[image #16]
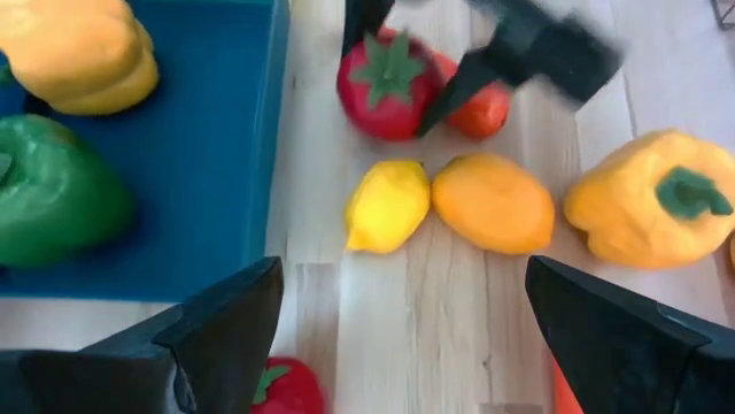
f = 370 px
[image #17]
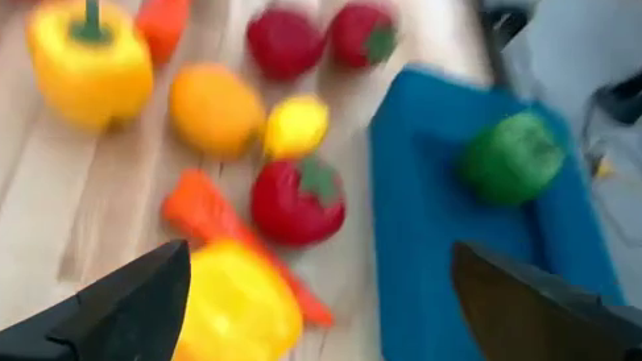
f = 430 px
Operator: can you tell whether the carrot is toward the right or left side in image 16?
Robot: right
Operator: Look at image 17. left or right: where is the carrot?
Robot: left
